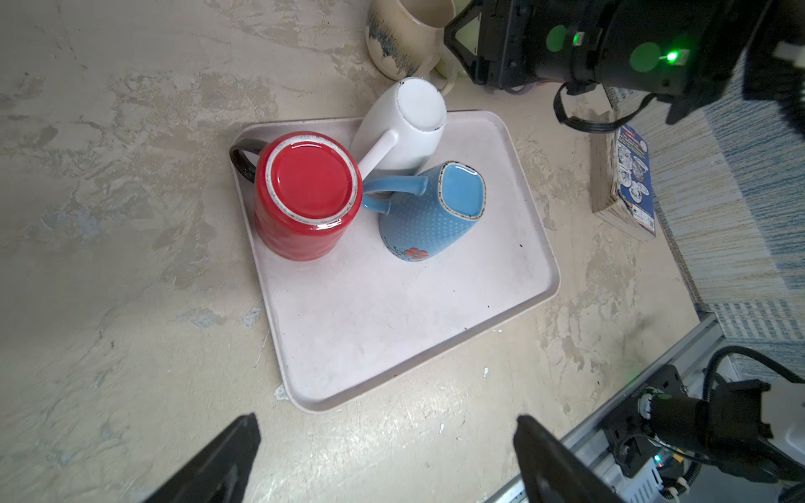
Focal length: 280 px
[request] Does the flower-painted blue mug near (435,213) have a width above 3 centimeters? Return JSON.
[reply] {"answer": true}
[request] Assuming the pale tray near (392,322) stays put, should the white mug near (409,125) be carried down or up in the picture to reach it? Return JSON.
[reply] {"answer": "down"}
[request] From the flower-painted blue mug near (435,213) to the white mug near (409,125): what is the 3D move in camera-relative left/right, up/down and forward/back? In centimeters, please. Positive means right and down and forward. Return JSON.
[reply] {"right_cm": -2.3, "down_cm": -6.8, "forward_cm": -0.6}
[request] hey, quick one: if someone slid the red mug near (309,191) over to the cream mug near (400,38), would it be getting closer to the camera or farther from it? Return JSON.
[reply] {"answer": "farther"}
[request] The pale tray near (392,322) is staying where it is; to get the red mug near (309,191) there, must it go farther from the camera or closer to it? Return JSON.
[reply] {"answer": "farther"}
